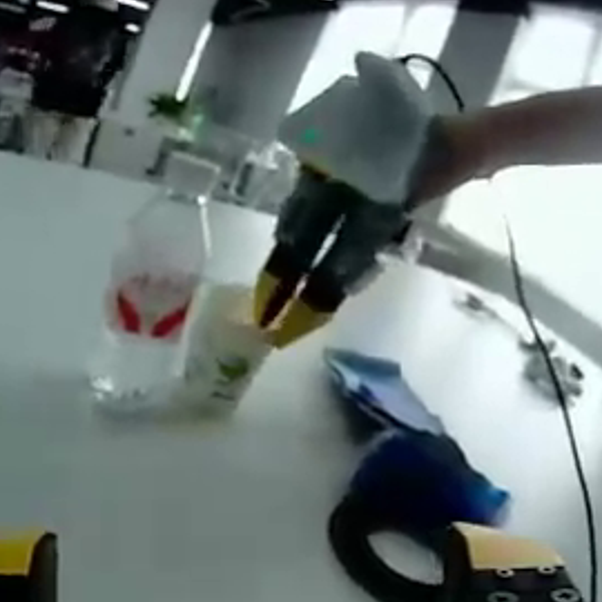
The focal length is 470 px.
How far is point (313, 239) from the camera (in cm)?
31.4
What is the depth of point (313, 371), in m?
0.502
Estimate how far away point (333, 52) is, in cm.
387.2
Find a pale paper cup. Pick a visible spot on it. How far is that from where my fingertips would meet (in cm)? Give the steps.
Where the fingertips would meet: at (226, 517), depth: about 12.4 cm
Pale paper cup: at (226, 348), depth: about 34.0 cm
Forward = object depth - fingertip depth = 34.0 - 12.4 = 21.6 cm
Right of the fingertips: about -0.4 cm
Down from the fingertips: about -4.1 cm
Distance = sqrt(forward^2 + right^2 + down^2) = sqrt(21.6^2 + (-0.4)^2 + (-4.1)^2) = 22.0 cm
